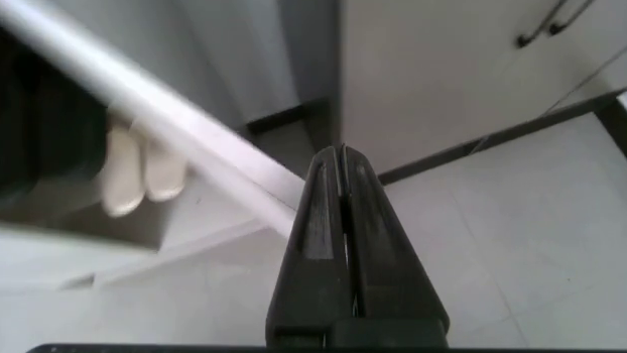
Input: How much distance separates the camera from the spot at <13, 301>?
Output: 986mm
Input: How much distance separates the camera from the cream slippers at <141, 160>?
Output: 644mm
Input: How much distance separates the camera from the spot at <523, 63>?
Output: 527mm
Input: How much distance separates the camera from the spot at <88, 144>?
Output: 385mm
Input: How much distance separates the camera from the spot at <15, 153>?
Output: 380mm
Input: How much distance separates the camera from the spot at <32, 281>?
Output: 709mm
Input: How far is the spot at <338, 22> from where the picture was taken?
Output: 304mm
